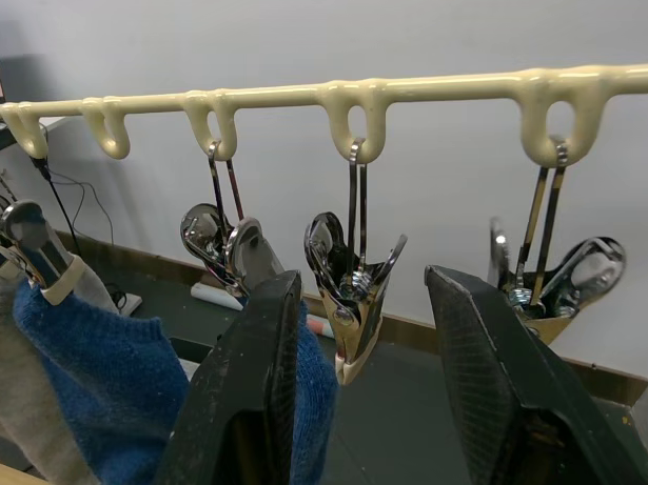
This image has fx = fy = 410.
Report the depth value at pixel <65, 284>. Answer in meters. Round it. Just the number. 0.16
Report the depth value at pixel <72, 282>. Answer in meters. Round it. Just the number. 0.17
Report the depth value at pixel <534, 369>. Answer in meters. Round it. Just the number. 0.06
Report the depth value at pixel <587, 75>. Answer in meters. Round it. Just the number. 0.11
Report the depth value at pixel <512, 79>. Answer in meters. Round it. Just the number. 0.12
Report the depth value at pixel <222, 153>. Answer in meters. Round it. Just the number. 0.17
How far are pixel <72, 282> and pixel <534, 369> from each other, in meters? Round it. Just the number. 0.17
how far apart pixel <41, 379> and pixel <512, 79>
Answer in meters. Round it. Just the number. 0.26
